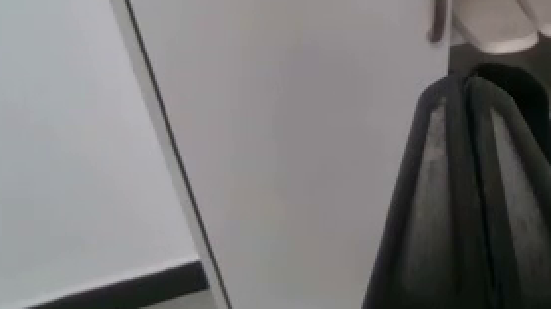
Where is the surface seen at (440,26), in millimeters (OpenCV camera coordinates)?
(121, -94, 463)

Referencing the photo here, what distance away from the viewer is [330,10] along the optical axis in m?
0.441

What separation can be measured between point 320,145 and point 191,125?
0.104 metres

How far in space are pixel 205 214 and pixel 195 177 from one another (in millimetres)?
42

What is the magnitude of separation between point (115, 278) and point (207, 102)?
567 mm

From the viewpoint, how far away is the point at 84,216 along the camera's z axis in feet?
2.892

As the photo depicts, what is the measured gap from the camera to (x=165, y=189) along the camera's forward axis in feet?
2.868

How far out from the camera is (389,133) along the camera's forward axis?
53.4cm

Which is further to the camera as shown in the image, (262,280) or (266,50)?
(262,280)

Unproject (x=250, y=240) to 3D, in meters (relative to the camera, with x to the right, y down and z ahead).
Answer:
(-0.019, 0.074, 0.579)

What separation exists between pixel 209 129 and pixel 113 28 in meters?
0.276

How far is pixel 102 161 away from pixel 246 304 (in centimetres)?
28.8

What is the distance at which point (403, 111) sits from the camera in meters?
0.519

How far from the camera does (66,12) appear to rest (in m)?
0.690

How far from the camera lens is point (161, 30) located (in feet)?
1.390

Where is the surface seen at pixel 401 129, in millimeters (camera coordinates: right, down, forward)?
(104, -20, 530)

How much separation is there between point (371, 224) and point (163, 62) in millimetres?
264

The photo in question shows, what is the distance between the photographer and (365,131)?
0.526 metres

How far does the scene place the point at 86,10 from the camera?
69.2 centimetres
